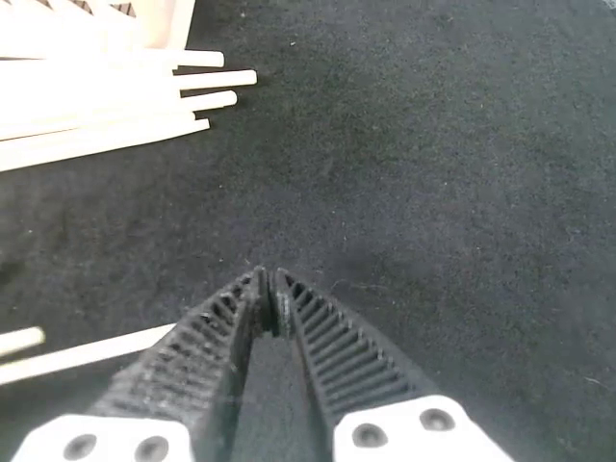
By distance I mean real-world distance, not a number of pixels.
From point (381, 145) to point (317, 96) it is 4 cm.
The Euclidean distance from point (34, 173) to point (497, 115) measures 20 cm.
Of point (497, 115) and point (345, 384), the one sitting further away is point (497, 115).
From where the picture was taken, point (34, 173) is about 18 cm away.
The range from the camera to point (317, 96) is 20 cm.
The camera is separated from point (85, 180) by 18 cm.
